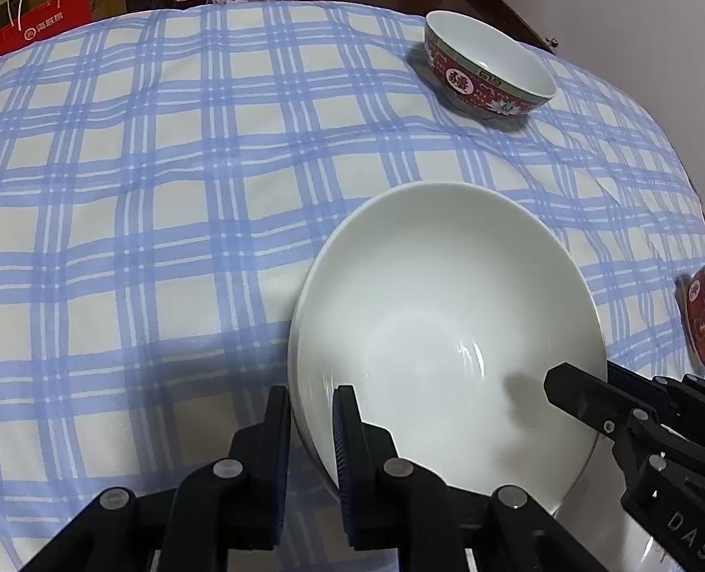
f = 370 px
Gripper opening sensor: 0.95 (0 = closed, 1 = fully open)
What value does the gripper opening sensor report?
The gripper opening sensor reports 0.95.

Find the real distance, not the image one, between the large white bowl at pixel [444, 325] and the blue-checked tablecloth at pixel [125, 199]. Give it in centimeters. Answer in JSON.
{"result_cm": 17.6}

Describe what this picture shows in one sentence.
Black gripper jaws are at the rim of a large white bowl on a blue and white checked cloth, with a smaller red-patterned bowl further back.

Please report the distance between the lens and the large white bowl at pixel [444, 325]. Give it in centimeters. Answer in JSON.
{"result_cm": 17.4}

how far away is the blue-checked tablecloth at pixel [125, 199] from the camera in this shot
Give it in centimeters. Answer in JSON.
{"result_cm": 16.6}

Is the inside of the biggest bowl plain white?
Yes, it is.

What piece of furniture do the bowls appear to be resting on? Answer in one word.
Table

